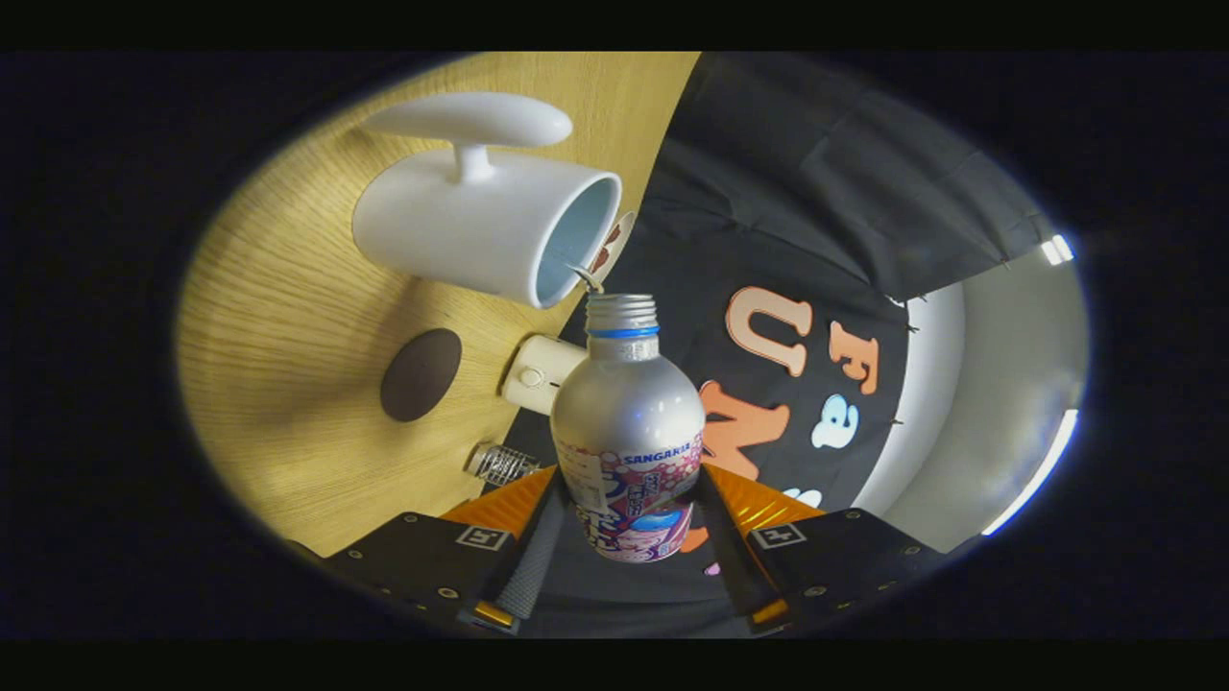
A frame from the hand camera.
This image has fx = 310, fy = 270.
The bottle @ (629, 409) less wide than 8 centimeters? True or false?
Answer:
true
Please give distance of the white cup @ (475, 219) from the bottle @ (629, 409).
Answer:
roughly 8.9 centimeters
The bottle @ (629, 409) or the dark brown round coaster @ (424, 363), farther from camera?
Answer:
the dark brown round coaster
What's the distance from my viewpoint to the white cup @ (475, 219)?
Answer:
roughly 8.4 centimeters
